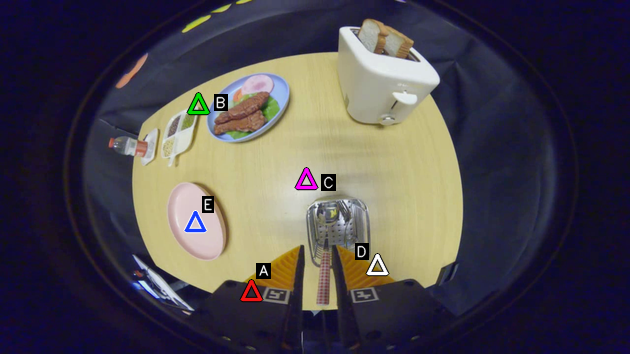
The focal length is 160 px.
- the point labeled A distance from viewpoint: 0.057 m
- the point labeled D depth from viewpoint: 0.273 m
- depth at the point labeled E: 0.290 m
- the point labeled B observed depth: 0.320 m
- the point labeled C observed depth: 0.298 m
